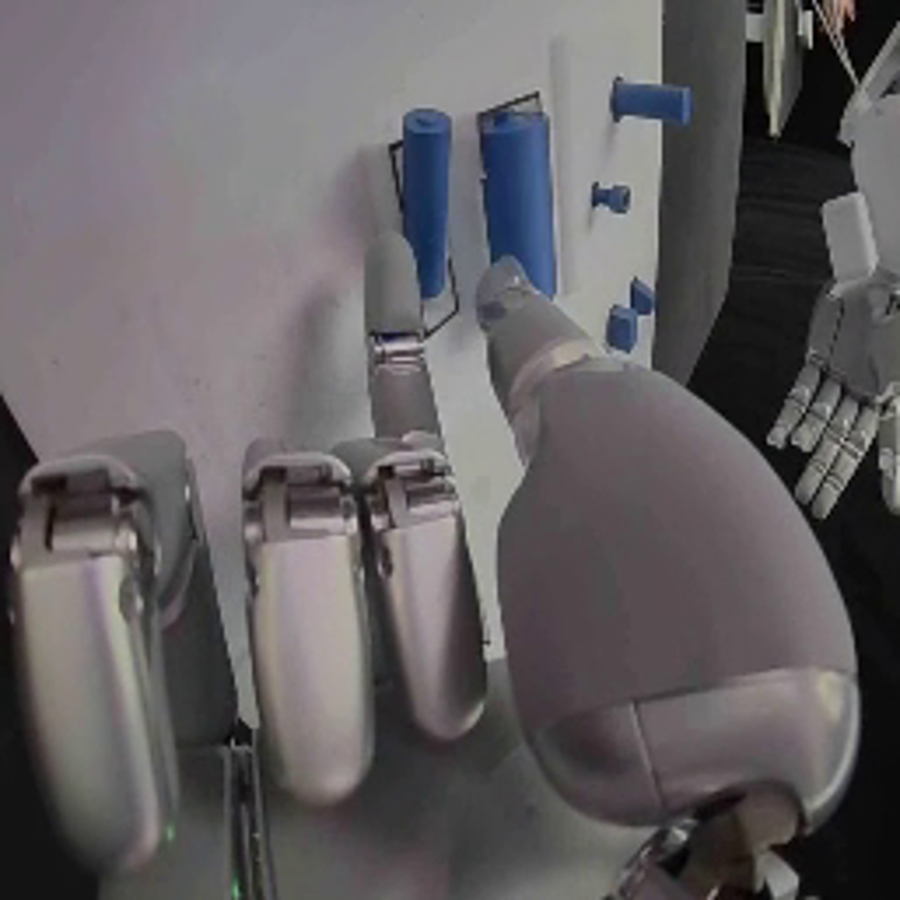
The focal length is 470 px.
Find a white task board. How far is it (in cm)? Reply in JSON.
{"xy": [152, 166], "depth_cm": 9.0}
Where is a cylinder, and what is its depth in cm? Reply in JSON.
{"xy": [520, 138], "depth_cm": 15.3}
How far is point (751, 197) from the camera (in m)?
1.810
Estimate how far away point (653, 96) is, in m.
0.228
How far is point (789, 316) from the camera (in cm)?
127.8
